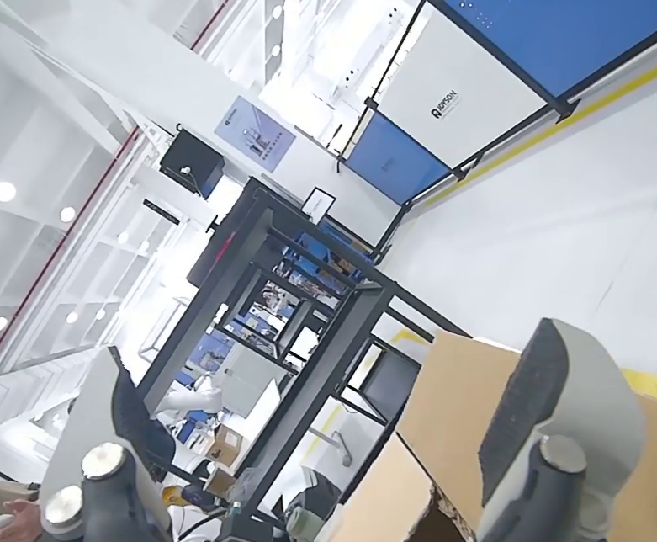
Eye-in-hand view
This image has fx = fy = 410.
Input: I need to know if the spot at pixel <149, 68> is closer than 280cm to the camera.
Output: no
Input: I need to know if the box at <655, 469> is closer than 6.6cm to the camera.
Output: no
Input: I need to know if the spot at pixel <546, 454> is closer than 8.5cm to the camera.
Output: yes
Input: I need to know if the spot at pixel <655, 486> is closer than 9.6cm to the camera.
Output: no
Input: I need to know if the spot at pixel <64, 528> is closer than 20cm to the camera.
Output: yes
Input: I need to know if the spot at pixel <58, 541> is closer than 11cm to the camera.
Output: yes
